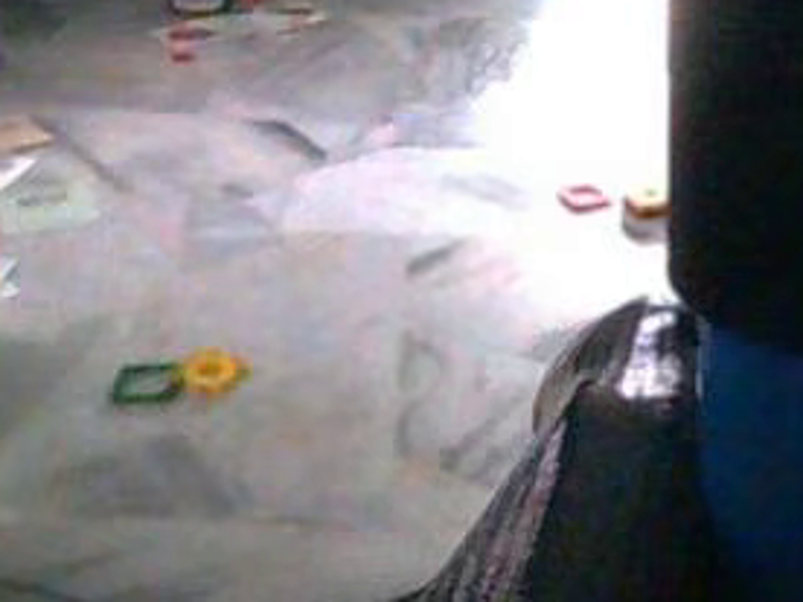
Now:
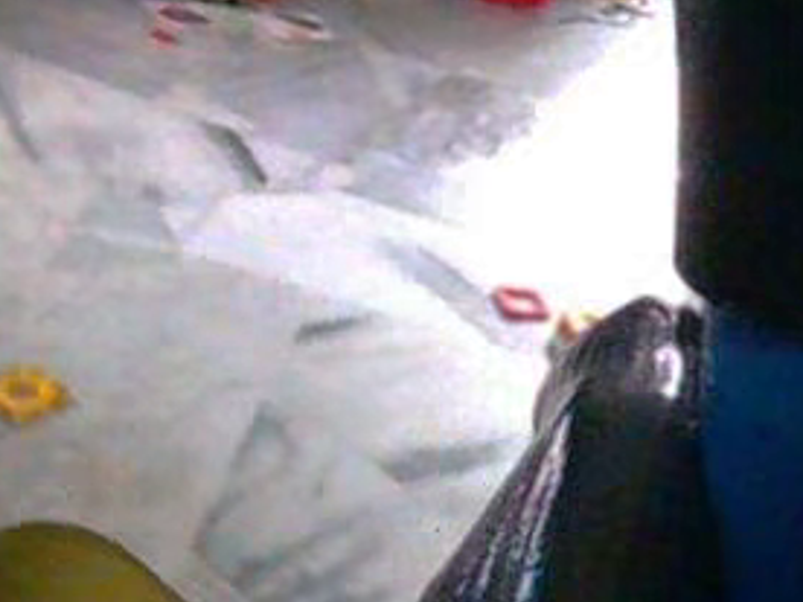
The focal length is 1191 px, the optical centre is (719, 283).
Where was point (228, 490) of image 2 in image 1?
[405, 403]
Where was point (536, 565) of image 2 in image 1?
on the gripper
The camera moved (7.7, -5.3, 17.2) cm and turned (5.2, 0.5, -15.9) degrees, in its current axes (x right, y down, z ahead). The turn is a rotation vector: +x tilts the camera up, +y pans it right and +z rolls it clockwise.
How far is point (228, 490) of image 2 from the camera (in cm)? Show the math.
In image 1: (405, 403)
Lens distortion: small
Corrected for the turn = (405, 403) rotated by (-5.2, -0.5, 15.9) degrees = (355, 419)
Disparity in x = 355 - 228 = 127 px
Pixels from centre = 355 - 719 = -364 px
Depth = (focal length * move right - pixels from centre * move ahead) / disparity = (1191 * 7.7 - (-364) * 17.2) / 127 = (9170.7 - (-6260.8)) / 127 = 15431.5 / 127 = 121.5 cm
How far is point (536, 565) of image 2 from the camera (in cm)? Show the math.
In image 1: it moves with the camera, so can't triangulate
Estimated depth: about 6.2 cm
